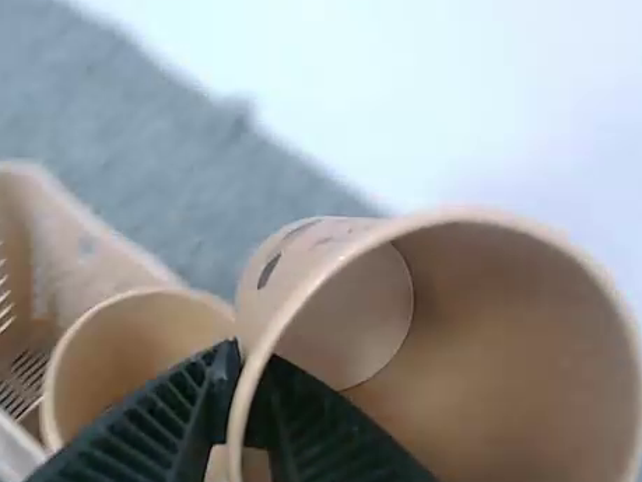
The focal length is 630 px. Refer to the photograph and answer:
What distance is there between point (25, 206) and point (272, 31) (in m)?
0.27

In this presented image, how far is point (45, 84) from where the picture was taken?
0.52m

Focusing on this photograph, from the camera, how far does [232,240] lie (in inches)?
19.71

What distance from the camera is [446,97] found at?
46.2cm

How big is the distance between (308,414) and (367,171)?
0.45 m

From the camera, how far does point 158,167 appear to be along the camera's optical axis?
514 mm

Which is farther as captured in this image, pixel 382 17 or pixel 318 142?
pixel 318 142

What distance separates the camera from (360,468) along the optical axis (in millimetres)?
94

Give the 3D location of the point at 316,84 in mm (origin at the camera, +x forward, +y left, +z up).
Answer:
(512, 4, 126)

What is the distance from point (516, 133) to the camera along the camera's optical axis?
17.84 inches

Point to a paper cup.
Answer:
(462, 384)

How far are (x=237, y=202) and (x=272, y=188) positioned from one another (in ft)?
0.12

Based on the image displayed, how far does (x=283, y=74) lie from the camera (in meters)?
0.52

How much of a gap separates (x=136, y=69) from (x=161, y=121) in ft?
0.20

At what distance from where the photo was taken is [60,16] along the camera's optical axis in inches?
22.27

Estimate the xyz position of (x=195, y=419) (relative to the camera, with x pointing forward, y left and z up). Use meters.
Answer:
(0.103, 0.021, -0.029)

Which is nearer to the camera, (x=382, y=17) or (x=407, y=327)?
(x=407, y=327)

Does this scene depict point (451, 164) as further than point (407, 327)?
Yes
